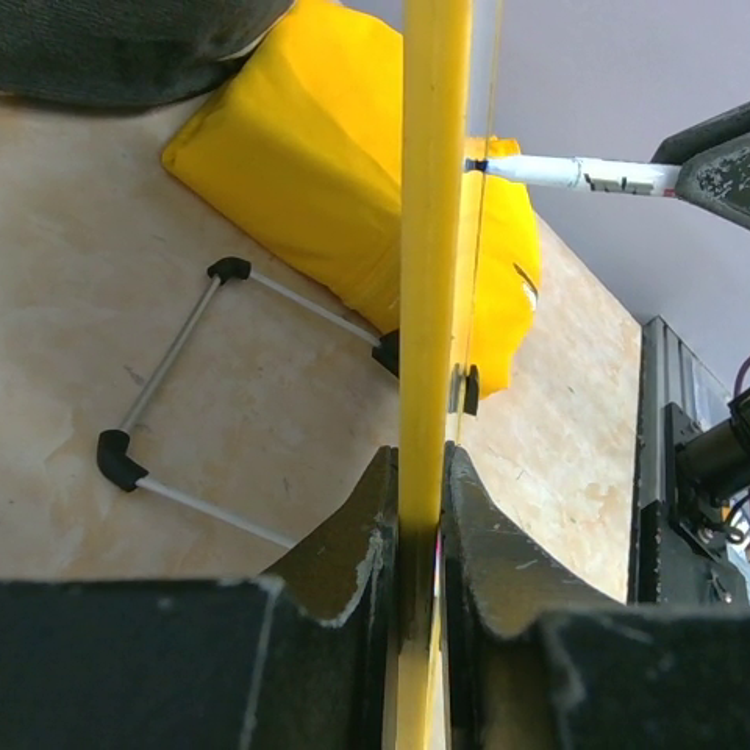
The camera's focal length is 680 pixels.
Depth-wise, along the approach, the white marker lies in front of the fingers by 3.9 in.
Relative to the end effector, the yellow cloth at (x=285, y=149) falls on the left.
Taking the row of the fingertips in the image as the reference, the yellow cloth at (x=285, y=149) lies above it.
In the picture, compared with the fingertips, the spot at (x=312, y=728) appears lower.
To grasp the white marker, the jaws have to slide right.
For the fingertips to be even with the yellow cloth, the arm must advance 10.0 in.
